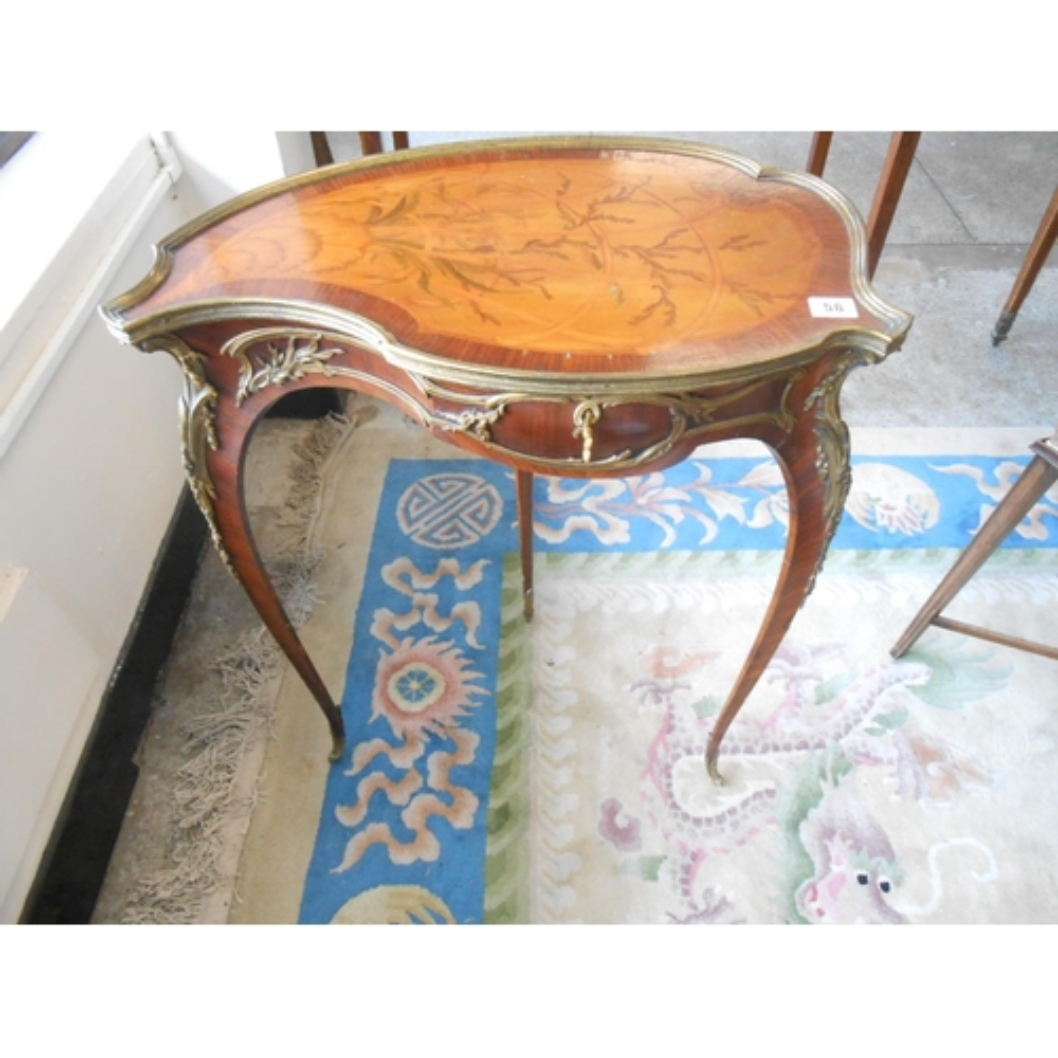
Operator: Between the table leg at 807,536 and the antique table at 527,329, what's the distance?
(1) 1.38 m
(2) 0.34 m
(3) 0.69 m
(4) 0.17 m
Robot: (2)
Operator: Report the depth value at the table leg at 807,536.
(1) 1.06 m
(2) 2.10 m
Robot: (1)
Operator: Does the antique table at 527,329 sit beyond the 0.7 m mark from the camera?
(1) No
(2) Yes
Robot: (2)
Operator: Depth to the spot at 335,841, please.
(1) 2.65 m
(2) 1.87 m
(3) 1.32 m
(4) 0.93 m
Robot: (3)
